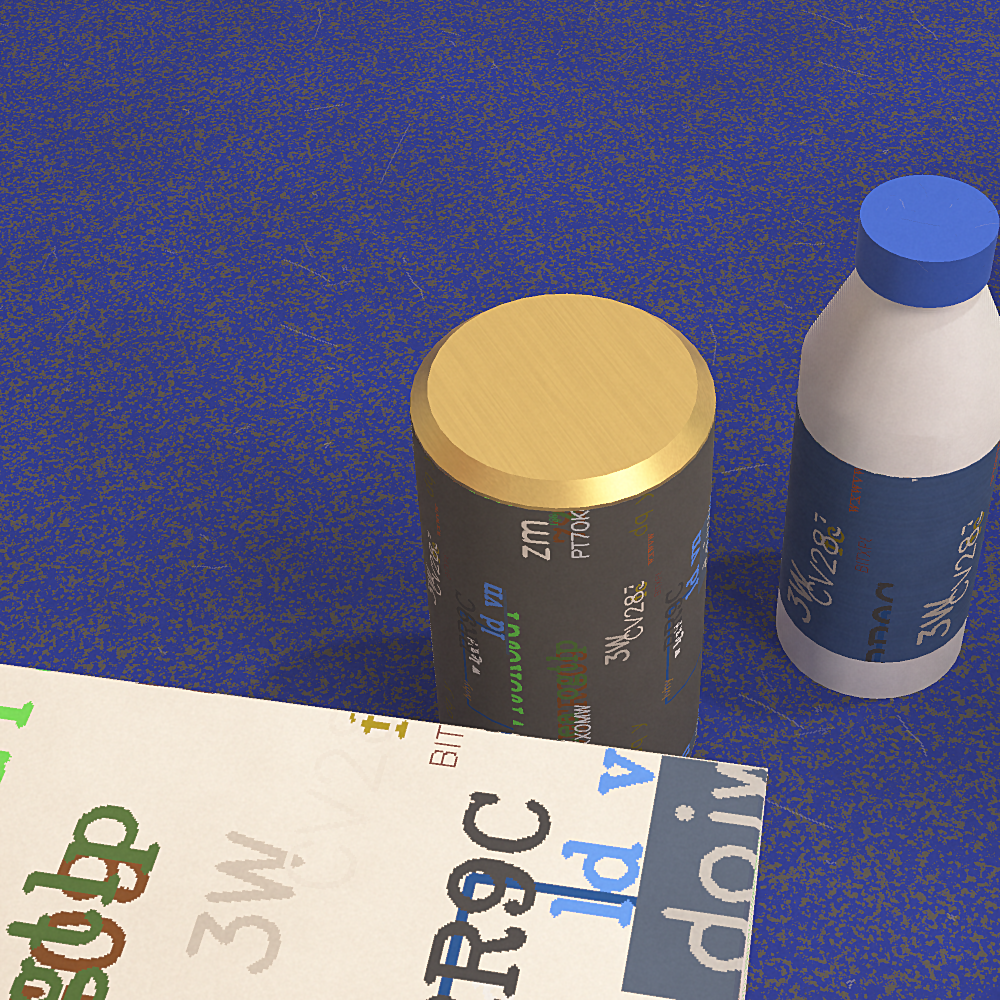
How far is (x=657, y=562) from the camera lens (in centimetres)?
43.9

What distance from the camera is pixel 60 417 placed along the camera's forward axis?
61.2 cm

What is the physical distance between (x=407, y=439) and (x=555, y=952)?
31.6cm

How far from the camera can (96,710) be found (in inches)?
13.01

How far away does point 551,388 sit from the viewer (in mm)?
436

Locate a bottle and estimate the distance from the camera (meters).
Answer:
(895, 446), 0.462 meters

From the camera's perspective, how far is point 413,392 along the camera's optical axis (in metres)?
0.442

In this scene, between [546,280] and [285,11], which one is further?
[285,11]

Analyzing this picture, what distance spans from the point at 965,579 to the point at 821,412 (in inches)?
2.68

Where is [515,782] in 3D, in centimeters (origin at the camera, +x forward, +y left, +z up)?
(31.8, -0.2, -4.4)

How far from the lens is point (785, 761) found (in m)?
0.516

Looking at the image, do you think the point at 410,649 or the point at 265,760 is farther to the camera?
the point at 410,649

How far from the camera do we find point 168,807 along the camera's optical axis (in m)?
0.317

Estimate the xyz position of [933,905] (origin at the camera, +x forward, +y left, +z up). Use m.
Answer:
(0.486, -0.103, -0.097)

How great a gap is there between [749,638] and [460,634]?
11.0 cm

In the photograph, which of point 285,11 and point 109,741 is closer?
point 109,741

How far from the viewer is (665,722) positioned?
486mm

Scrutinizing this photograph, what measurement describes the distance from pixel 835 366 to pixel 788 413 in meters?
0.139
